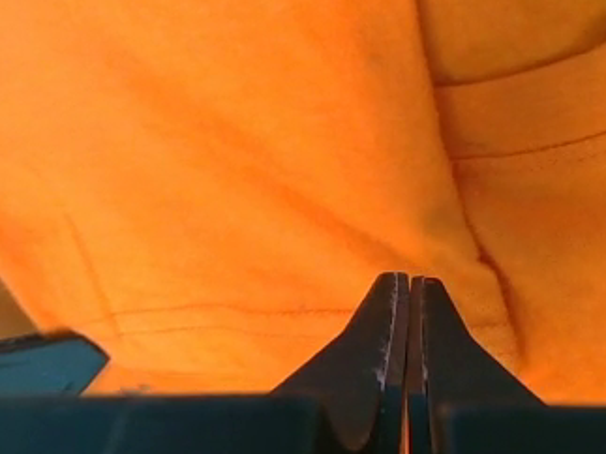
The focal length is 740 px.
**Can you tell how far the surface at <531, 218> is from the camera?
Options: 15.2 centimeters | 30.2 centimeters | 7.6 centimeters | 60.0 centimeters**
15.2 centimeters

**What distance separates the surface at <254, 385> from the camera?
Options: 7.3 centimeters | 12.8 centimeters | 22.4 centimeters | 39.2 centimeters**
22.4 centimeters

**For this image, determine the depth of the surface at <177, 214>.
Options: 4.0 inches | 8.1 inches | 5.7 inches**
8.1 inches

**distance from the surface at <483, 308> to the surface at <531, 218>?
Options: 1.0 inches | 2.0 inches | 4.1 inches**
1.0 inches

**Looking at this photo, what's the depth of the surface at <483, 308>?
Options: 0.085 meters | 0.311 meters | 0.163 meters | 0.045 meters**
0.163 meters

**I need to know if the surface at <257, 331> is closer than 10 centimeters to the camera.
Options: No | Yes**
No

